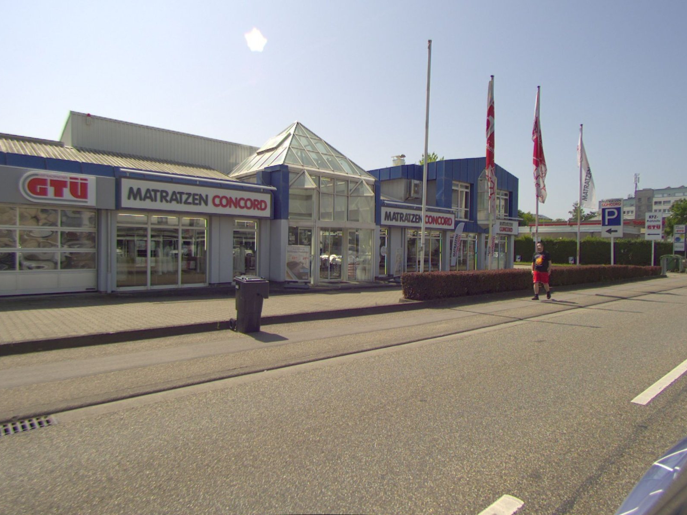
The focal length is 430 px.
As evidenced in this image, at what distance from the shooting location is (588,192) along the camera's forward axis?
783 inches

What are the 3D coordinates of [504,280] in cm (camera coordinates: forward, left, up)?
(1457, -540, -72)

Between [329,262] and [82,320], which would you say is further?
[329,262]

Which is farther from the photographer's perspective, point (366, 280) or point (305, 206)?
point (305, 206)

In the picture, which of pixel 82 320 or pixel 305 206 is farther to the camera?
pixel 305 206

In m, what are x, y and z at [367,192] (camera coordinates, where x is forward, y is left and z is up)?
(18.98, -1.05, 2.77)

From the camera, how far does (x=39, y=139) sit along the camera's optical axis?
1550cm

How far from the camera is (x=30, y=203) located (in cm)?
1105

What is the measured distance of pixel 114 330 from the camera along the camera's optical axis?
7079mm

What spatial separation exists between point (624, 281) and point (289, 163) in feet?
59.8

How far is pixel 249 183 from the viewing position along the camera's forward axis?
623 inches

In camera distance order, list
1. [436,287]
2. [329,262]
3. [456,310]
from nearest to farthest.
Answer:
[456,310]
[436,287]
[329,262]

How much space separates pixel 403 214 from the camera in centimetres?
2165

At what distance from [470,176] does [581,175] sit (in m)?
7.49

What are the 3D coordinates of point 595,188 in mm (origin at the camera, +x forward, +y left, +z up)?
(19857, -11443, 3040)

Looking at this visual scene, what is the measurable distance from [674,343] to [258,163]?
15.6m

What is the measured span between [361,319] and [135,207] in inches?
325

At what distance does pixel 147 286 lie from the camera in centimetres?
1388

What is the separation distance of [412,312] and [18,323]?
26.4ft

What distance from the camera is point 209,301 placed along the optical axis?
38.7 ft

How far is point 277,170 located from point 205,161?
5.77 metres

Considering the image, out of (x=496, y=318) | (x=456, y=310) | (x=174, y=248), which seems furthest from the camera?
(x=174, y=248)

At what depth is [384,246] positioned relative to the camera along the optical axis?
2188 centimetres
